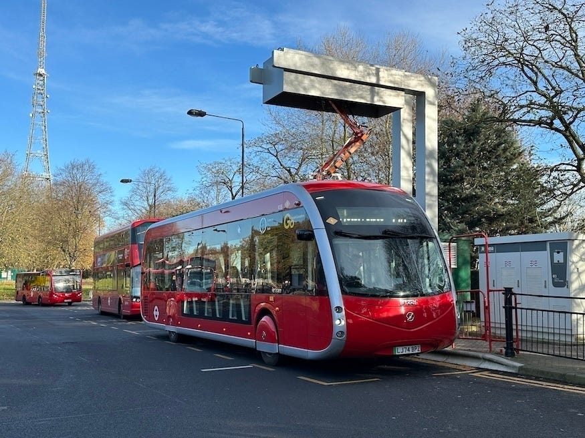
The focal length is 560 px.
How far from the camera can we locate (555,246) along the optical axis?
12.6 m

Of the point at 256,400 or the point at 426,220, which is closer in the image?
the point at 256,400

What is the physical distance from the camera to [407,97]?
603 inches

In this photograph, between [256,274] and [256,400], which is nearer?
[256,400]

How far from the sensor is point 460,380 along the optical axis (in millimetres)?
8758

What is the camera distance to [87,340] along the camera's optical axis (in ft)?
52.9

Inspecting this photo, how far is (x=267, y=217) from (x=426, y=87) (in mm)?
6089

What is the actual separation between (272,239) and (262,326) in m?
1.68

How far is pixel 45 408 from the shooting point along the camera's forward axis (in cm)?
737

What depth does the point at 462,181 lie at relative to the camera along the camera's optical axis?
24484mm

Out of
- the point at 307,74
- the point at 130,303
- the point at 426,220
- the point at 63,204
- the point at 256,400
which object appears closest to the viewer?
the point at 256,400

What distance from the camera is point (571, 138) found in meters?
18.2

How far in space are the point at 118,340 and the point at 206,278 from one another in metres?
4.46

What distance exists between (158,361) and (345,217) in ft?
17.5

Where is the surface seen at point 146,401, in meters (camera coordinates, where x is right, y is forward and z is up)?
(-1.99, 7.68, -2.50)

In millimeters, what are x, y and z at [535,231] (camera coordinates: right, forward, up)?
(10559, 24391, -537)

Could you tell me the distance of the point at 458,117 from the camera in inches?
1014

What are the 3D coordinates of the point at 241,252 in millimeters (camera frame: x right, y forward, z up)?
(-1095, 11953, -718)

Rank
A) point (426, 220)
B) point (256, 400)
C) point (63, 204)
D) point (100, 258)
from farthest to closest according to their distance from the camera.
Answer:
1. point (63, 204)
2. point (100, 258)
3. point (426, 220)
4. point (256, 400)

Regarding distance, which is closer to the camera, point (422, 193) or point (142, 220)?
point (422, 193)

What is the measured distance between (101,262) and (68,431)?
2385 cm

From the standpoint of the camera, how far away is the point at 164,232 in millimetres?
16828

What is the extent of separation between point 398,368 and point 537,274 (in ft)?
16.4
